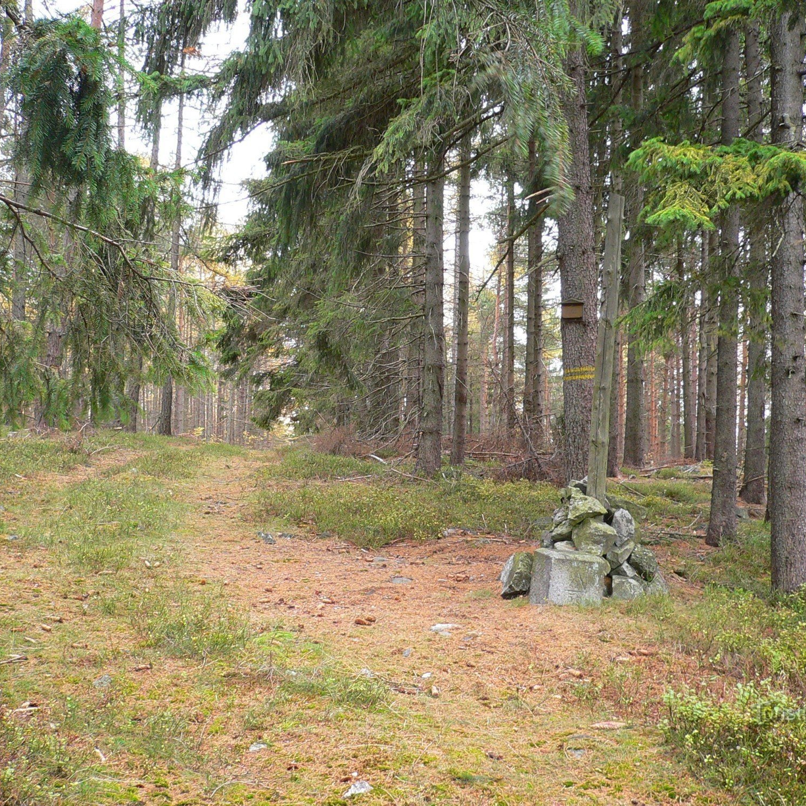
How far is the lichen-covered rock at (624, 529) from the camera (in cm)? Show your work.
Endpoints: (619, 509), (626, 541)
True span ≈ 33.3 cm
Apparent span = √((626 - 619)² + (541 - 509)²) = 33 px
Focal length ≈ 620 px
Distance = focal length · true span / apparent span = 620 · 33.3 / 33 = 625.6 cm
